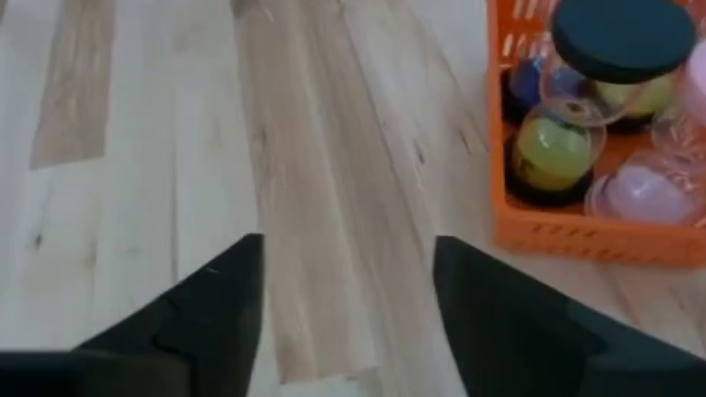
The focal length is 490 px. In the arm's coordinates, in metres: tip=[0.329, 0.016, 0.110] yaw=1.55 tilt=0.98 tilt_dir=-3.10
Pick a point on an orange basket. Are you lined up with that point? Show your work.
Orange basket: pixel (655, 242)
Going straight down, the gripper lands at: (356, 383)
Gap right in the picture: about 0.122 m
Gap up in the picture: about 0.042 m
Picture right, in the arm's axes = (cos(yaw), sin(yaw)) = (cos(1.55), sin(1.55)) = (0.021, 1.000)
Picture up, in the arm's axes = (-sin(yaw), cos(yaw)) = (-1.000, 0.021)
Move = gap right * picture right + gap up * picture up = 0.122 * (0.021, 1.000) + 0.042 * (-1.000, 0.021) = (-0.039, 0.123) m
Target = tip + move = (0.329, 0.016) + (-0.039, 0.123) = (0.290, 0.139) m
Length of the move = sqrt((-0.039)^2 + 0.123^2) = 0.129 m
Lined up (within 0.02 m)? 0.129 >= 0.02, so no
